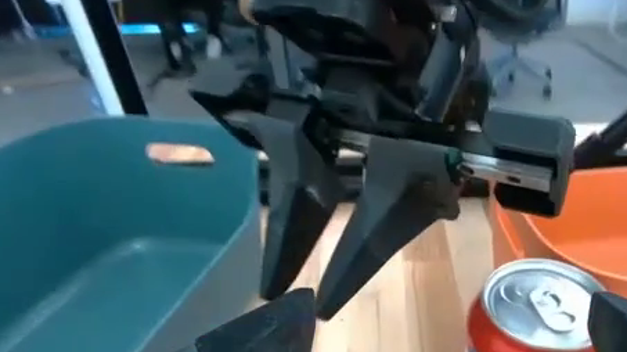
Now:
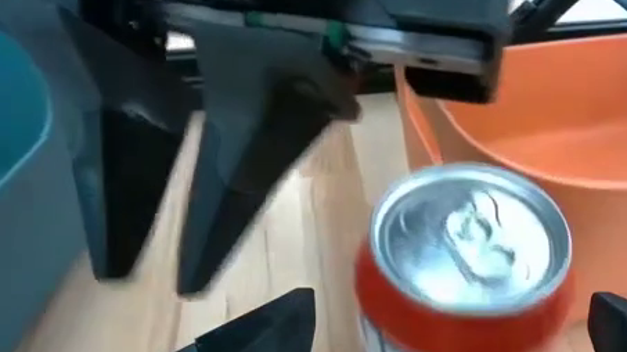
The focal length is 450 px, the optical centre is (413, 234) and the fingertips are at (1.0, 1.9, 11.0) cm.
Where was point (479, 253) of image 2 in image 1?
[552, 315]
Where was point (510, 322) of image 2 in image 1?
out of view
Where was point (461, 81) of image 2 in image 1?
[536, 195]
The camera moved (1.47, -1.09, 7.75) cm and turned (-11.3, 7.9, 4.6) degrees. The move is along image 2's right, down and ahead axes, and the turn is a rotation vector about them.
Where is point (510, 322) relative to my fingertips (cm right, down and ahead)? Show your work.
Match in image 1: out of view, so can't triangulate
Depth ~ 10.2 cm
Right of the camera = (x - centre x) * depth / focal length = (510 - 413) * 10.2 / 450 = 2.2 cm
Down from the camera = (y - centre y) * depth / focal length = (322 - 234) * 10.2 / 450 = 2.0 cm
Offset = (right, down, depth) - fingertips = (2.2, 2.0, 10.2) - (1.0, 1.9, 11.0) = (1.2, 0.1, -0.8) cm
Between the fingers? yes
